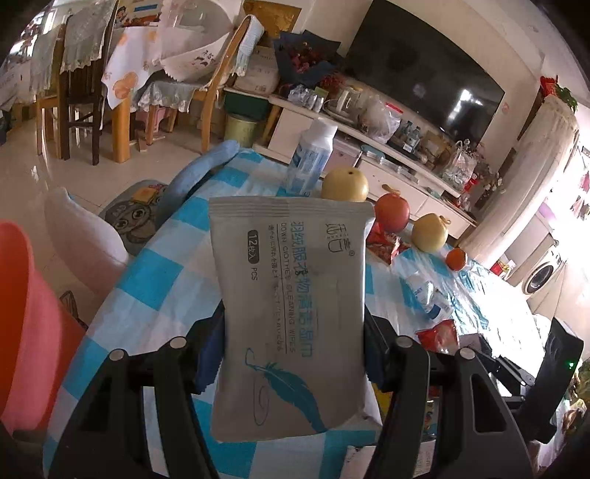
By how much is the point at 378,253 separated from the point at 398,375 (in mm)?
289

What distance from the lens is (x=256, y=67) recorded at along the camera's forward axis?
110.2 cm

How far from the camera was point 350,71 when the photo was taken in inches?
44.60

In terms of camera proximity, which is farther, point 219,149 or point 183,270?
point 219,149

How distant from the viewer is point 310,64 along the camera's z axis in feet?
3.281

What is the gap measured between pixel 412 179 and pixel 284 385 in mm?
1559

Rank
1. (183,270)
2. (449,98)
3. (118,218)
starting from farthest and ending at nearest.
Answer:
(449,98)
(118,218)
(183,270)

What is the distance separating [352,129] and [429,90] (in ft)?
2.362

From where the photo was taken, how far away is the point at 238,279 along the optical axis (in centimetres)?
9.7

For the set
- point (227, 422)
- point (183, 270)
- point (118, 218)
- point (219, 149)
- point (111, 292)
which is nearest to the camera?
point (227, 422)

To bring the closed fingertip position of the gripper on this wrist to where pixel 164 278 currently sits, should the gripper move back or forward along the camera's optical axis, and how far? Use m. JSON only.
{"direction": "forward", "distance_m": 0.059}

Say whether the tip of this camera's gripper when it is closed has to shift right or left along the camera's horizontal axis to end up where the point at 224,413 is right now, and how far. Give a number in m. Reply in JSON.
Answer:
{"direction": "left", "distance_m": 0.032}

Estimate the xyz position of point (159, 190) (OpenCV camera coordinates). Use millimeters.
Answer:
(-364, -138, 534)

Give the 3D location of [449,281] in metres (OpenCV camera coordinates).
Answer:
(0.320, 0.083, 0.372)

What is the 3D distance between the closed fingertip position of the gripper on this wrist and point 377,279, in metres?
0.207

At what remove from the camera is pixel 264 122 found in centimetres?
127.9

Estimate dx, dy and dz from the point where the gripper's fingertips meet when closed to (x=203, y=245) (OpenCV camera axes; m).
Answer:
(-0.097, -0.029, 0.105)

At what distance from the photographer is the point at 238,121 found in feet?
4.104

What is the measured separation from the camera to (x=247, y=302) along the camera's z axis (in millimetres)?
95

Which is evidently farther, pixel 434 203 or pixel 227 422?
pixel 434 203

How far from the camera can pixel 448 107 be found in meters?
1.122

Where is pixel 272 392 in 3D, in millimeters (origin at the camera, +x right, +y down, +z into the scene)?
(-8, 67, 83)

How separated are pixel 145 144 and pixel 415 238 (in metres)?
1.524

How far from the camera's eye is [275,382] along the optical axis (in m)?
0.085

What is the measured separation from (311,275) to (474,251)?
200.4 cm

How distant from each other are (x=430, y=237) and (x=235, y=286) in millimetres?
413
